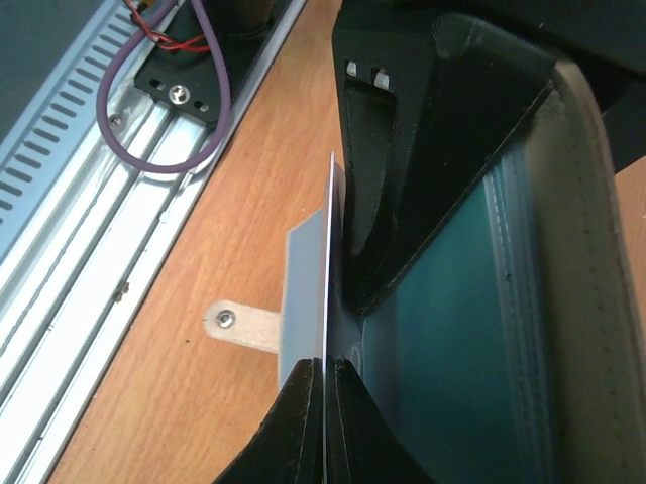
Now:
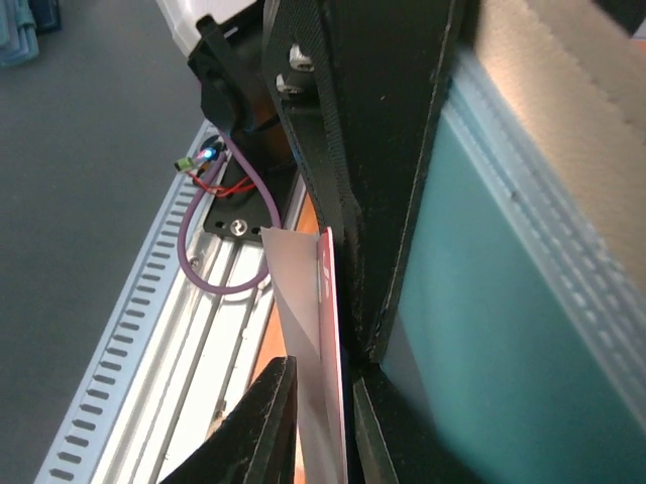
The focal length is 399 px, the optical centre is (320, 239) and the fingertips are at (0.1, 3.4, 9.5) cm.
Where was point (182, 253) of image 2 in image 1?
[101, 106]
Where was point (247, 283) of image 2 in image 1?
[176, 166]
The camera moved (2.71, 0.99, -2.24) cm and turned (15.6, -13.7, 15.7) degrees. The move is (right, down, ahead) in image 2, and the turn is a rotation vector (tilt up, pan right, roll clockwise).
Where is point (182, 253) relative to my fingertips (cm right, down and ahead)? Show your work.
In image 1: (101, 106)
Lens distortion: small
Corrected for the turn = (101, 106) rotated by (-15.6, 13.7, -15.7) degrees = (207, 269)
Shift in x = 207 - 182 = 25 px
Pixels from centre = 207 - 320 = -113 px
Depth = (focal length · move right - pixels from centre · move ahead) / shift = (399 · 2.71 - (-113) · (-2.24)) / 25 = (1081.29 - 253.12) / 25 = 828.17 / 25 = 33.1 cm
Right of the camera = (x - centre x) · depth / focal length = (182 - 320) · 33.1 / 399 = -11.4 cm
Down from the camera = (y - centre y) · depth / focal length = (253 - 239) · 33.1 / 399 = 1.2 cm
Offset = (right, down, depth) - fingertips = (-11.4, 1.2, 33.1) - (0.1, 3.4, 9.5) = (-11.5, -2.2, 23.6) cm
Is that point where the fingertips would close? no
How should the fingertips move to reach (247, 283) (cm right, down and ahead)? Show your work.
In image 1: (176, 166)
Lens distortion: small
Corrected for the turn = (176, 166) rotated by (-15.6, 13.7, -15.7) degrees = (278, 302)
Shift in x = 278 - 247 = 31 px
Pixels from centre = 278 - 320 = -42 px
Depth = (focal length · move right - pixels from centre · move ahead) / shift = (399 · 2.71 - (-42) · (-2.24)) / 31 = (1081.29 - 94.08) / 31 = 987.21 / 31 = 31.8 cm
Right of the camera = (x - centre x) · depth / focal length = (247 - 320) · 31.8 / 399 = -5.8 cm
Down from the camera = (y - centre y) · depth / focal length = (283 - 239) · 31.8 / 399 = 3.5 cm
Offset = (right, down, depth) - fingertips = (-5.8, 3.5, 31.8) - (0.1, 3.4, 9.5) = (-5.9, 0.1, 22.3) cm
Is that point where the fingertips would close? no
